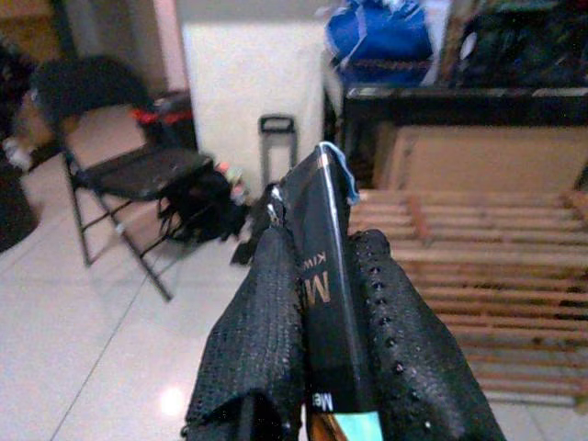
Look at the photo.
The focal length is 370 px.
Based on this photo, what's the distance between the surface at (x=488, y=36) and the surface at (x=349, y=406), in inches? 38.6 inches
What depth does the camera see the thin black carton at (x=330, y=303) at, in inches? 2.7 inches
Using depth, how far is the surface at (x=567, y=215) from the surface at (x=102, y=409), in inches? 46.0 inches
